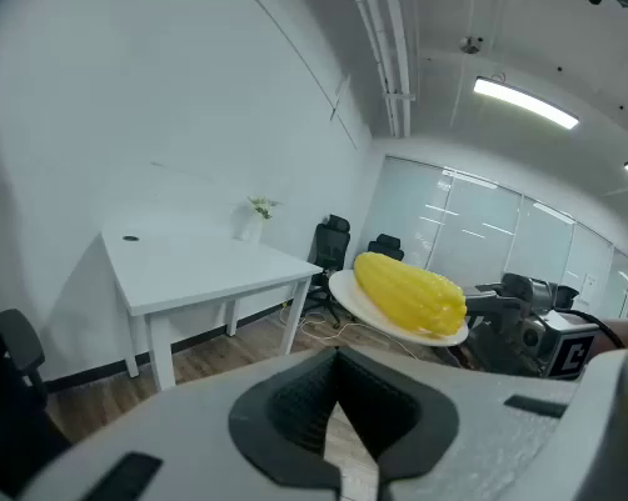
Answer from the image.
[INFO] the white table at pixel (198, 269) distance from lens: 2 ft.
[INFO] the spot at pixel (204, 331) depth estimate: 4 ft.
[INFO] depth order the spot at pixel (218, 223) vs the spot at pixel (432, 199) - farther: The spot at pixel (432, 199).
[INFO] Euclidean distance the spot at pixel (204, 331) to the white table at pixel (198, 269): 3 ft.
[INFO] the spot at pixel (374, 116) observed depth: 9 ft.
[INFO] viewer distance to the spot at pixel (293, 100): 4 ft.
[INFO] nearest to cam (the spot at pixel (193, 233)|the spot at pixel (450, 163)): The spot at pixel (193, 233).
[INFO] line length the spot at pixel (193, 233) to the spot at pixel (450, 163): 11 ft.
